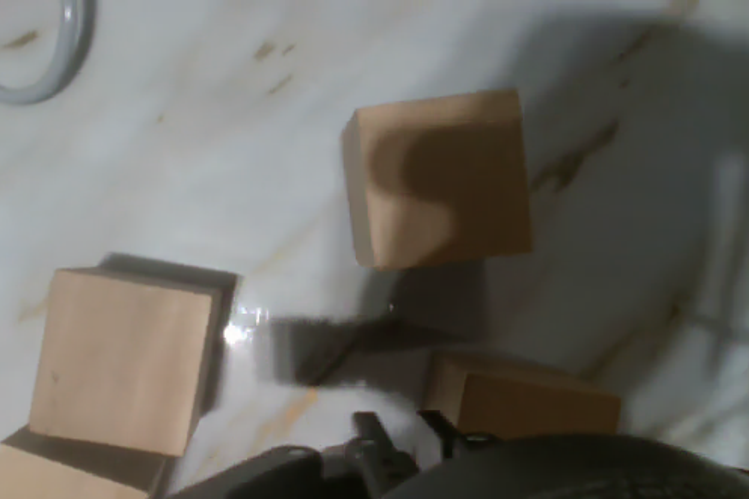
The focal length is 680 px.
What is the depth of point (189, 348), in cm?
25.0
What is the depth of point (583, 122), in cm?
30.4
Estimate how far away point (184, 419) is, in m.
0.251
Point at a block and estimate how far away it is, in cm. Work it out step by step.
Position in the image: (433, 156)
Edges: (427, 100), (448, 262)
Span in pixels = √((448 - 427)² + (262 - 100)²) = 163 px
Physical span ≈ 5.9 cm
Depth = focal length × physical span / span in pixels = 680 × 5.9 / 163 = 24.6 cm
